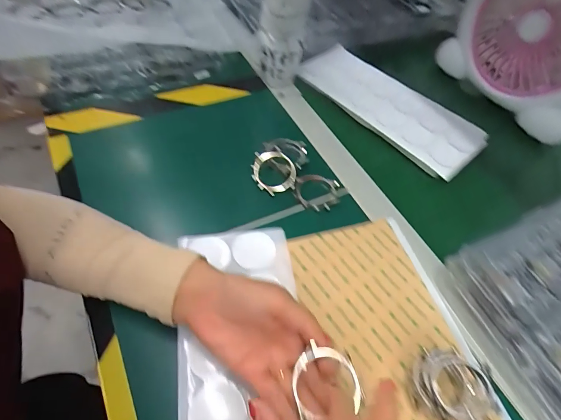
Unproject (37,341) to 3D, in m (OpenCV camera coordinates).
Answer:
(-0.711, 0.384, 0.989)

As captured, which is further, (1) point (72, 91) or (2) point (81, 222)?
(1) point (72, 91)

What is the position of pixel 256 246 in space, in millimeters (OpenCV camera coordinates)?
(-25, 38, 354)

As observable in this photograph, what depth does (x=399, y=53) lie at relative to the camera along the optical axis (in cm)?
67.2

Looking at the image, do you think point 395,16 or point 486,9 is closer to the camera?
point 486,9

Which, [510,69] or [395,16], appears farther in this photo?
[395,16]

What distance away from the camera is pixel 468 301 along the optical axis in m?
0.323

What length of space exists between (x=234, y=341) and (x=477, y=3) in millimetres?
640

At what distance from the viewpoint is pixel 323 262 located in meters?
0.356

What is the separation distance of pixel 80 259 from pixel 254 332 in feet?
0.508

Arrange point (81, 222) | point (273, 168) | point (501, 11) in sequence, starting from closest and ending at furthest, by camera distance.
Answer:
point (81, 222) → point (273, 168) → point (501, 11)

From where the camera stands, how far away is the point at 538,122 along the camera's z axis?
20.72 inches

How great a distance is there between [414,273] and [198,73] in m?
0.411

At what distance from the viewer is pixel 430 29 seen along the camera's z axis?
2.183 feet

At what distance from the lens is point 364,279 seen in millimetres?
348

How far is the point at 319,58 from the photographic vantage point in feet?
1.901

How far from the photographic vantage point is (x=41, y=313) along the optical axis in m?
1.003

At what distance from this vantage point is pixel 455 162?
0.446 metres

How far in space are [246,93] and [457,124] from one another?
0.318 metres

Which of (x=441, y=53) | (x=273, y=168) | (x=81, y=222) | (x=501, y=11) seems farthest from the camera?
(x=441, y=53)

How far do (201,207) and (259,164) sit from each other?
10.46 inches

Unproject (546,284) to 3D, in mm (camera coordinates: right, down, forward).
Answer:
(263, 74, 334)

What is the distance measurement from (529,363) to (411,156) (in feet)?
0.885
